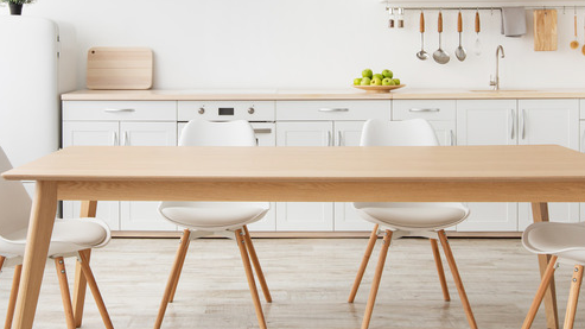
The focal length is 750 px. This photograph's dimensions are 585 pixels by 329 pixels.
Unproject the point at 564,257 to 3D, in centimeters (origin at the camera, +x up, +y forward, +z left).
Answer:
(-31, 247, -90)

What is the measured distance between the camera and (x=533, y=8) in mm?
5023

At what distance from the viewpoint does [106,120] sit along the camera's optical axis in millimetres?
4677

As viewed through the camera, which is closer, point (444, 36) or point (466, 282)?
point (466, 282)

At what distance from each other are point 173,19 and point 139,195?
9.87ft

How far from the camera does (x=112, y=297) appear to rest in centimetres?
346

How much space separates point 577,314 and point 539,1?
2578 mm

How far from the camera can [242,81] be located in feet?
17.0

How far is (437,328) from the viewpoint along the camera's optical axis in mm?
2965

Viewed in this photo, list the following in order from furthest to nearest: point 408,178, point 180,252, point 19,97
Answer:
point 19,97
point 180,252
point 408,178

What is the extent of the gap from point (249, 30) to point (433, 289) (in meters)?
2.43

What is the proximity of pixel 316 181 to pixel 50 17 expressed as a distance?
3.54 metres

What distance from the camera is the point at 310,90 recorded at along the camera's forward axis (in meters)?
5.05

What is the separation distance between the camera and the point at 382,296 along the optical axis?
3.42 meters

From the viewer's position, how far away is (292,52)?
5.15 meters

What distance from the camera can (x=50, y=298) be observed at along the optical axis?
3.43 meters

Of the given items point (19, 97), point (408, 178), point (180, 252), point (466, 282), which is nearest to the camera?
point (408, 178)

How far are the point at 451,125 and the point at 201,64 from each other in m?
1.78

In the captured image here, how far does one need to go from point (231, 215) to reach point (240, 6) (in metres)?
2.43

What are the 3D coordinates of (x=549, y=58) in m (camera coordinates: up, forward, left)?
(0.72, 5.07, -1.77)

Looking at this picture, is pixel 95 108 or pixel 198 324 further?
pixel 95 108

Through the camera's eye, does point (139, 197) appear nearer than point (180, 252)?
Yes

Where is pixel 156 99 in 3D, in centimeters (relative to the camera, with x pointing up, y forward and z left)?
(40, 460, 83)
